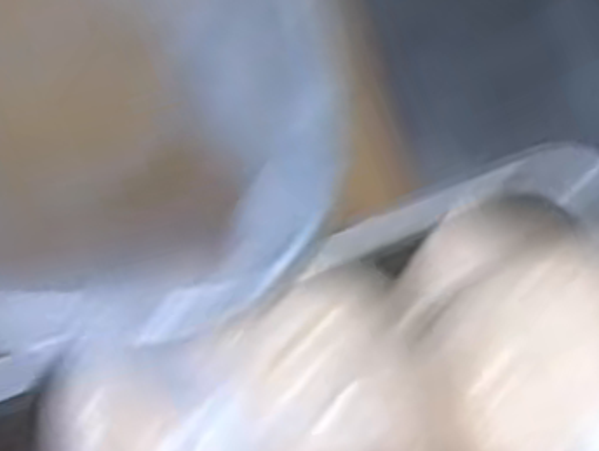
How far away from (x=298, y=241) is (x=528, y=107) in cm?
84.6

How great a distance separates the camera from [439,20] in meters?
1.677

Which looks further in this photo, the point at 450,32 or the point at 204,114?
the point at 450,32

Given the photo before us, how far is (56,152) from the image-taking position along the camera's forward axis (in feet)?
2.713

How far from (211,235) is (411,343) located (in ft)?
0.545

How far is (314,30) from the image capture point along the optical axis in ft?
2.598

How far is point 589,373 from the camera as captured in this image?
2.449 ft

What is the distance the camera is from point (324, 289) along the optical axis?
2.507 feet

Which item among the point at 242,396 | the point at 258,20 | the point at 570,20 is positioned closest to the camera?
the point at 242,396

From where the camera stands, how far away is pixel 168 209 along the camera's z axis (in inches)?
34.17

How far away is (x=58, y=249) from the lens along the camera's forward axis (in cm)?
80.6

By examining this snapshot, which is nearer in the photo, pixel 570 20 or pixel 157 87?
pixel 157 87

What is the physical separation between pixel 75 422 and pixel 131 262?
0.130 meters

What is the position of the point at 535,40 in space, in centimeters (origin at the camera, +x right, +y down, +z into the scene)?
(31.0, -24.1, 157.2)

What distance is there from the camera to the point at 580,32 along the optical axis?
5.086ft

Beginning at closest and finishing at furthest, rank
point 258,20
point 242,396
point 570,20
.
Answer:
1. point 242,396
2. point 258,20
3. point 570,20

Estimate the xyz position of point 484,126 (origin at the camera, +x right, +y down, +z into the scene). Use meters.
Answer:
(0.237, -0.126, 1.525)

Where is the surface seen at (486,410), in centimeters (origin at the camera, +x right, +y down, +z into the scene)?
(11.8, 11.6, 73.8)

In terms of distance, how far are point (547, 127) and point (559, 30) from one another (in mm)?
155

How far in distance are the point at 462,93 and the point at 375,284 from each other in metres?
0.800

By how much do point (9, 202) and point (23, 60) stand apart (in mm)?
99

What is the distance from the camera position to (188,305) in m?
0.697

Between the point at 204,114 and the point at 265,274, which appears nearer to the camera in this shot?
the point at 265,274
